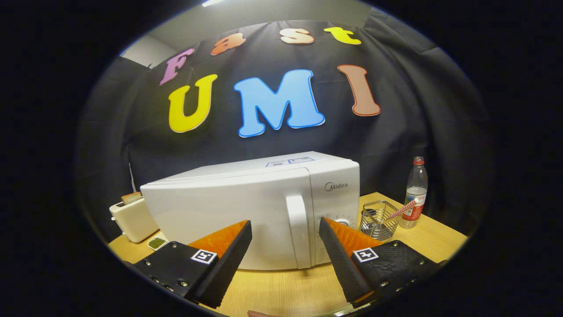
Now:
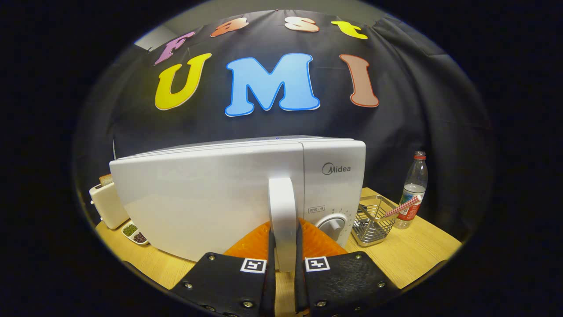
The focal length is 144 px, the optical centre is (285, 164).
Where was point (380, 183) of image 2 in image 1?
[388, 187]
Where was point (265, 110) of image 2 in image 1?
[275, 129]
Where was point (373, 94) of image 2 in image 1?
[374, 102]
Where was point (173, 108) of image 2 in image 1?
[188, 130]
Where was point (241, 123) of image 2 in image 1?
[255, 142]
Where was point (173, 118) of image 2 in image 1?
[189, 139]
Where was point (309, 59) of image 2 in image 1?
[310, 75]
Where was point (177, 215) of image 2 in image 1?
[215, 229]
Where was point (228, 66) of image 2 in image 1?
[236, 87]
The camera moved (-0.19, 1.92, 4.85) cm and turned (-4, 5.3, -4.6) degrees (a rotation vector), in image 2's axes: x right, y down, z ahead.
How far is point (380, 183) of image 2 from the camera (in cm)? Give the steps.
Match in image 1: (388, 187)
Lens distortion: too large to triangulate
Depth by eye ≈ 49.6 cm
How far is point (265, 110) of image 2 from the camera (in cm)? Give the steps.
Match in image 1: (275, 129)
Lens distortion: too large to triangulate
Depth by eye ≈ 44.3 cm
